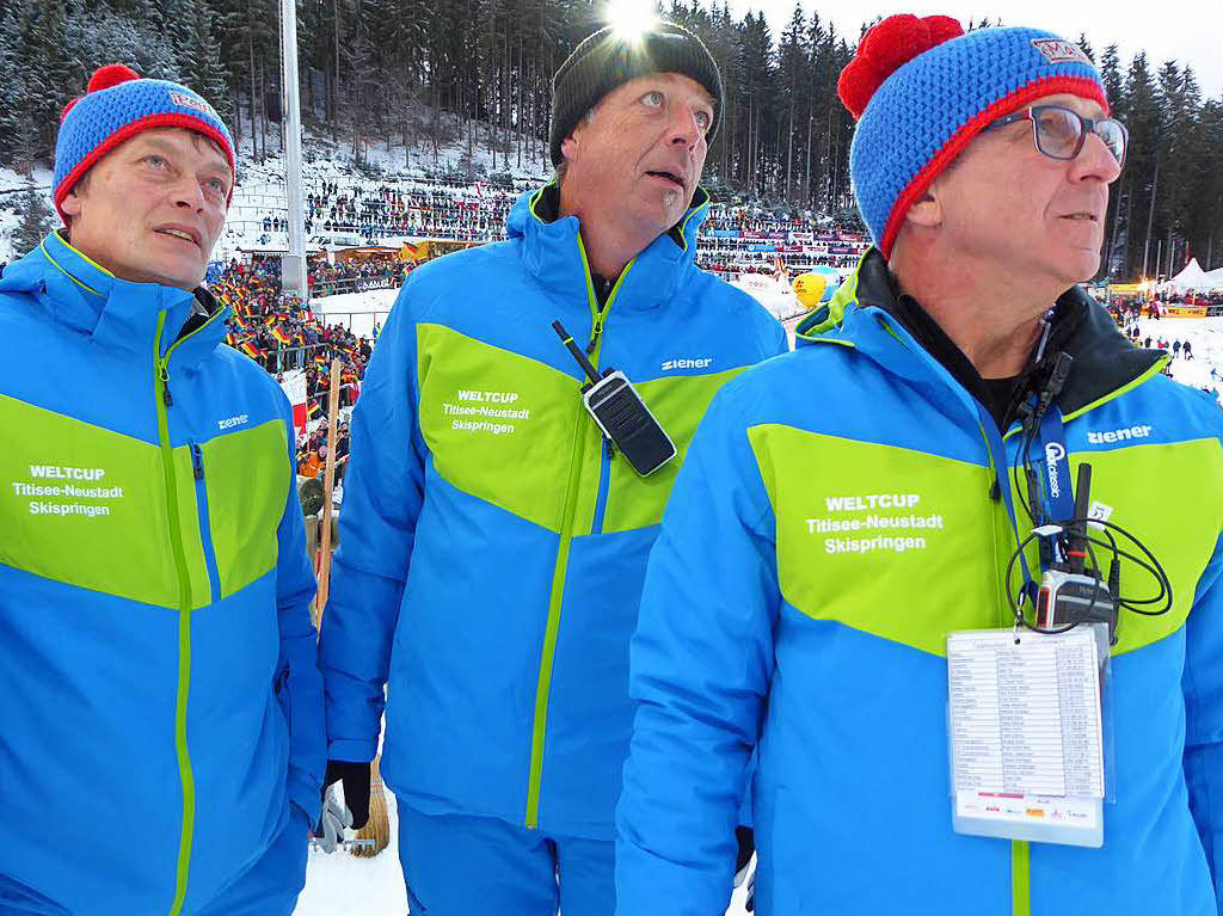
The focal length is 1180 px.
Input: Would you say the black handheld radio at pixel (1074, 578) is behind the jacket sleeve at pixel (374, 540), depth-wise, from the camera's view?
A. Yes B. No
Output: B
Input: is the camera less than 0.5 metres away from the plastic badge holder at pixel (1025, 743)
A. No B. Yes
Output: A
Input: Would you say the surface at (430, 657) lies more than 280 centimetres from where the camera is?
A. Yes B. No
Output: B
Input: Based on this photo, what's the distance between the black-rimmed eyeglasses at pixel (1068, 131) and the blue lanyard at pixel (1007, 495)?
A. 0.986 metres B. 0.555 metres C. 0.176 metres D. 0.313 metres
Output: D
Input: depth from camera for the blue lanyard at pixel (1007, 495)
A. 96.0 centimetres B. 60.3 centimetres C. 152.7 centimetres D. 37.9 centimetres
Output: A
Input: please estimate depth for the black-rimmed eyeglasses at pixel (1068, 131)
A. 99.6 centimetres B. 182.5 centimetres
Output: A
